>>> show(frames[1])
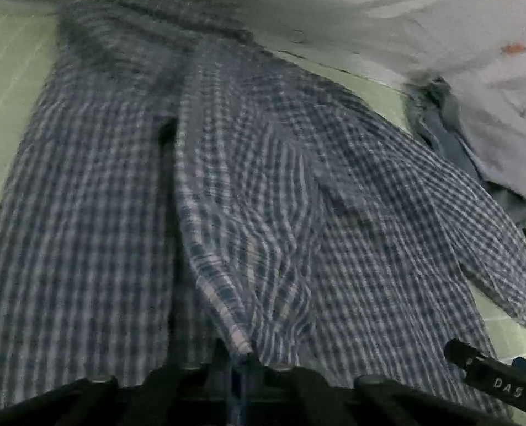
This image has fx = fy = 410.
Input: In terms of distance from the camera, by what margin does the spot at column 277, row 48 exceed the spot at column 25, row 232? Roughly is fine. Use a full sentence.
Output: How much farther the spot at column 277, row 48 is than the spot at column 25, row 232 from the camera: 35 centimetres.
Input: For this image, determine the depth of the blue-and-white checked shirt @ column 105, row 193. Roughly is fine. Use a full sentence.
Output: The blue-and-white checked shirt @ column 105, row 193 sits 26 centimetres from the camera.
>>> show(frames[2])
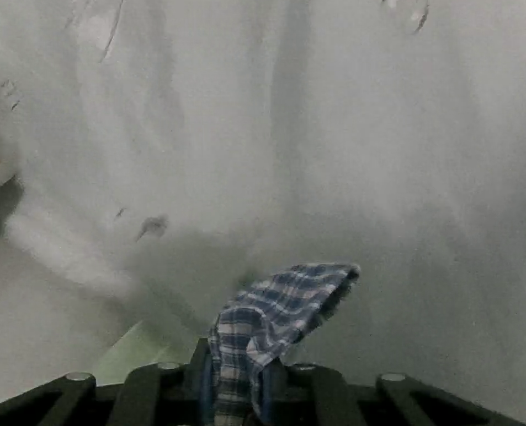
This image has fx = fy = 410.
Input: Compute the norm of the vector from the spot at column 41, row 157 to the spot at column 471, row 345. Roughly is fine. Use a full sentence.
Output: The 3D distance between the spot at column 41, row 157 and the spot at column 471, row 345 comes to 45 centimetres.
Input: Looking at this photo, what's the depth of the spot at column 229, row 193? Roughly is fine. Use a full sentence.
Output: The camera is separated from the spot at column 229, row 193 by 34 centimetres.
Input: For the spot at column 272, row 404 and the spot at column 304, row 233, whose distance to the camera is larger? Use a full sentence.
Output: For the spot at column 272, row 404 versus the spot at column 304, row 233, the deeper object is the spot at column 304, row 233.
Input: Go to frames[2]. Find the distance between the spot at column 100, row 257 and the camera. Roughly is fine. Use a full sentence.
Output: The distance from the camera to the spot at column 100, row 257 is 42 centimetres.
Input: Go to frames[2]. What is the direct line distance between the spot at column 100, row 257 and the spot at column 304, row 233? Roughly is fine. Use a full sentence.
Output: distance from the spot at column 100, row 257 to the spot at column 304, row 233 is roughly 23 centimetres
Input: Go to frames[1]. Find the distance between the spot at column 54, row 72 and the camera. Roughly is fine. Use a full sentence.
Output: The spot at column 54, row 72 is at a depth of 33 centimetres.
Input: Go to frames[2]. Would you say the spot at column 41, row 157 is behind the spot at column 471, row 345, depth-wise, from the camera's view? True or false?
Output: True
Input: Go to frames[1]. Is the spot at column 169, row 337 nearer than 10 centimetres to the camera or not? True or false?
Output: False
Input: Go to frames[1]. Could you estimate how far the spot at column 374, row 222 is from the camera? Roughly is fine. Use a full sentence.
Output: Relative to the camera, the spot at column 374, row 222 sits at a depth of 35 centimetres.
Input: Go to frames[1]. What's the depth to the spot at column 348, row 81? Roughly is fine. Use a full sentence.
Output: The z-distance from the camera to the spot at column 348, row 81 is 56 centimetres.
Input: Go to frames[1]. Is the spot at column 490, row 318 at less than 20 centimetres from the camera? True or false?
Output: False
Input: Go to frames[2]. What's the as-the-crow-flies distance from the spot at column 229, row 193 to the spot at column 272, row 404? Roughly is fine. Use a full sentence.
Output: From the spot at column 229, row 193 to the spot at column 272, row 404 it is 26 centimetres.
